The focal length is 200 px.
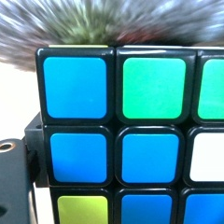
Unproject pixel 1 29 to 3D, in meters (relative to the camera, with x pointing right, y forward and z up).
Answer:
(-0.040, 0.075, 0.030)

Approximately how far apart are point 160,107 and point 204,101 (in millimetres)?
15

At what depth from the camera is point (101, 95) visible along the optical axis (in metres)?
0.07

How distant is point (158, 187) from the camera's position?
0.07 meters

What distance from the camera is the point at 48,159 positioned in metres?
0.07

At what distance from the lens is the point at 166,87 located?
65 mm

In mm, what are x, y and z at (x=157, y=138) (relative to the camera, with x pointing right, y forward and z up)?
(16, 70, -9)

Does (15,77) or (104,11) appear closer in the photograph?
(104,11)

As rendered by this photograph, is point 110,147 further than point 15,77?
No

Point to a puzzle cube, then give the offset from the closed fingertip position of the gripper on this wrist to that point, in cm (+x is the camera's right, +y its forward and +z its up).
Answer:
[151, 135], offset (-0.1, -4.2, -0.6)

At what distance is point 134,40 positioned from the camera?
0.241 feet

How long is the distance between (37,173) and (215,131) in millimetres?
67

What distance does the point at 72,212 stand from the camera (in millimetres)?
80

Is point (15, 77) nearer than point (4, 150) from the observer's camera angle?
No

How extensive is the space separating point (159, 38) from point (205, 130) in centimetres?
3.6

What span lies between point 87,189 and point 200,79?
5.7cm

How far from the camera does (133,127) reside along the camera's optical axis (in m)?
0.07

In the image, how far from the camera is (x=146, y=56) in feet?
0.20
